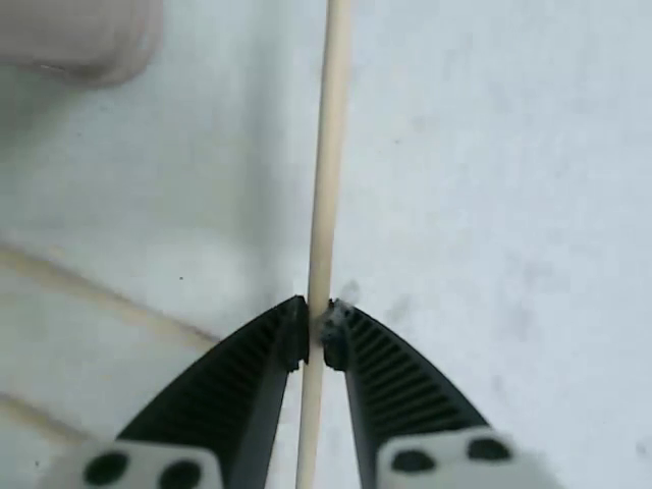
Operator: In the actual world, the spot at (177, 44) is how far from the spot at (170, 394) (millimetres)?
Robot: Looks like 98 millimetres.
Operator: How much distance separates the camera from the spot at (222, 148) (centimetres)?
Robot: I'd say 14 centimetres.
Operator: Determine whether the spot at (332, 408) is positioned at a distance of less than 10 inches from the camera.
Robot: yes
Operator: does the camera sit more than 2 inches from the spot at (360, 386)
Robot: yes
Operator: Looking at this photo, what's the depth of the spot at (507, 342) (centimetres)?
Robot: Somewhere near 17 centimetres.
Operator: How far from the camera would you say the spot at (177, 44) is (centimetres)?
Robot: I'd estimate 13 centimetres.
